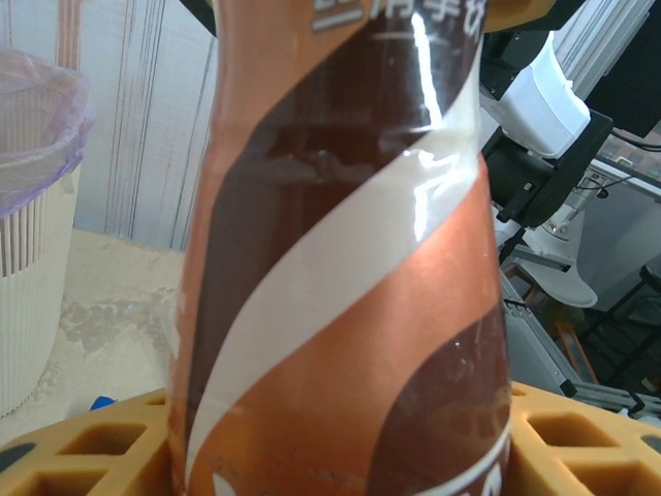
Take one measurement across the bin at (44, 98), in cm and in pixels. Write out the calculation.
Real size ≈ 31.1 cm
Edge pixels: (45, 63), (45, 364)
Apparent size = 364 − 63 = 301 px
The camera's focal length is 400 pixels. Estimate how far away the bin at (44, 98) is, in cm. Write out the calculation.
Depth = focal length × real size / apparent size = 400 × 31.1 / 301 = 41.3 cm
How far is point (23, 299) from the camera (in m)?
0.332
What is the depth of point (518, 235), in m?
0.457
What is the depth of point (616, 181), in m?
0.785
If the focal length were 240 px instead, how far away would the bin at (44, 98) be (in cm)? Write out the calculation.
Depth = focal length × real size / apparent size = 240 × 31.1 / 301 = 24.8 cm
